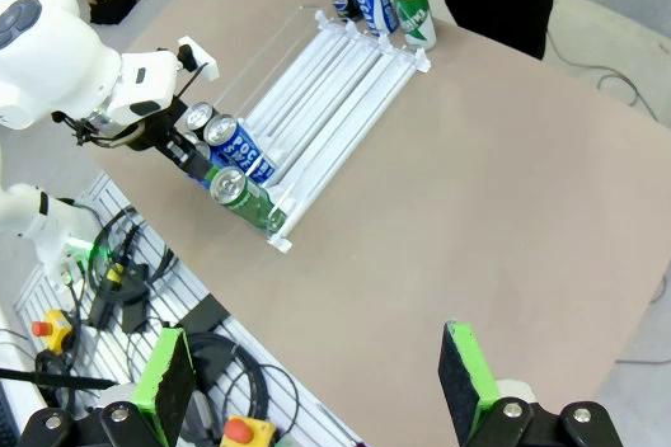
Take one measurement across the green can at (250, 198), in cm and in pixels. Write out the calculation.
Actual span ~ 4.5 cm
Endpoints: (238, 213), (260, 187)
Apparent span = sqrt((260 - 238)**2 + (213 - 187)**2) = 34 px
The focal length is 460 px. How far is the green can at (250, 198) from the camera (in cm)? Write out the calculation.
Depth = focal length * actual span / apparent span = 460 * 4.5 / 34 = 60.9 cm
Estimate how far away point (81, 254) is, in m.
0.972
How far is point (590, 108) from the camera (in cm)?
59.8
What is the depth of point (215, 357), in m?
0.803
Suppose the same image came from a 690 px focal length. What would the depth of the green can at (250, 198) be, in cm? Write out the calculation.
Depth = focal length * actual span / apparent span = 690 * 4.5 / 34 = 91.3 cm
